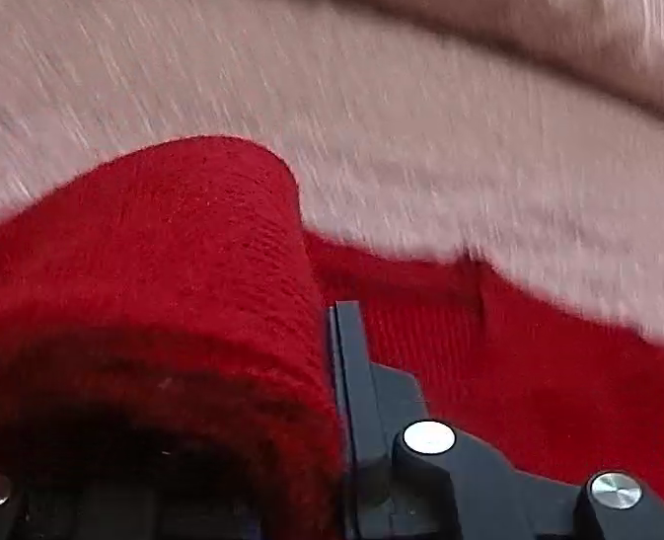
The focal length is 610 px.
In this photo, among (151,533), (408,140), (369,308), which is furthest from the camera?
(408,140)

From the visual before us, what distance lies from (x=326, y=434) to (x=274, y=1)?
50.6 centimetres

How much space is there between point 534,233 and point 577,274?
47mm

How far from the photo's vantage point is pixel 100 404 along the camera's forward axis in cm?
6.9

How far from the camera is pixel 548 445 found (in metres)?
0.296

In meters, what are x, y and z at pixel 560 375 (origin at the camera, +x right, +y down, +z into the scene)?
(0.133, 0.065, 0.336)

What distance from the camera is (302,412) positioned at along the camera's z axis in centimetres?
7.3

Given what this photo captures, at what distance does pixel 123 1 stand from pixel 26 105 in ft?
0.495

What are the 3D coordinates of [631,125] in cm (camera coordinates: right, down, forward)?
(39.7, -17.5, 71.1)

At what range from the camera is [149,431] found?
0.072m

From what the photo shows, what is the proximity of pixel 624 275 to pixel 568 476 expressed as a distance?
0.788 ft

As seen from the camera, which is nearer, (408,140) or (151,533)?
(151,533)

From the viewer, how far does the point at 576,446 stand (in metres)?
0.302

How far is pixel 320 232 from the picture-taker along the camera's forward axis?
0.354 meters

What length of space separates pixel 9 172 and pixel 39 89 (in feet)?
0.244

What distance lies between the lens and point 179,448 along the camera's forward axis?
2.94 inches

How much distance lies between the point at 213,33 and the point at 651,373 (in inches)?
15.61

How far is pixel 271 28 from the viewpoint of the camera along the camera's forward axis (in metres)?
0.475

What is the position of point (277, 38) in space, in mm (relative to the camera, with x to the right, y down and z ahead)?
(-44, -188, 468)

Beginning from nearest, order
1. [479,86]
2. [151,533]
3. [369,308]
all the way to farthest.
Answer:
[151,533], [369,308], [479,86]

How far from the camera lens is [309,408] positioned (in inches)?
2.87

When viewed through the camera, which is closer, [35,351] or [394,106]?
[35,351]
